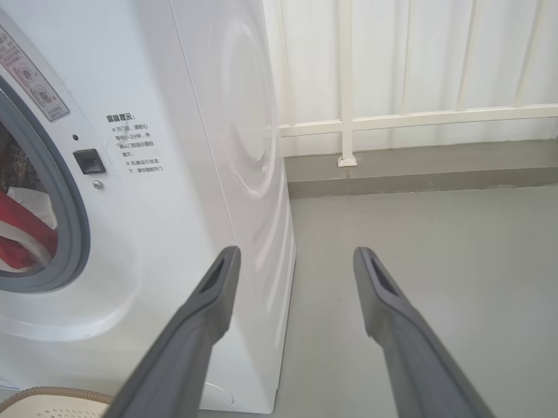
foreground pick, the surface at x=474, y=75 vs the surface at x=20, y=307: The surface at x=20, y=307.
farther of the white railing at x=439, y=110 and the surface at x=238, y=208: The white railing at x=439, y=110.
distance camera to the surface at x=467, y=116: 1038 millimeters.
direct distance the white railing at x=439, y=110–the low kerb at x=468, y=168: 260 millimeters.
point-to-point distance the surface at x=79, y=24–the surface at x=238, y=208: 207 millimeters.
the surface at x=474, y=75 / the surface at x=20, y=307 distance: 1388 millimeters.
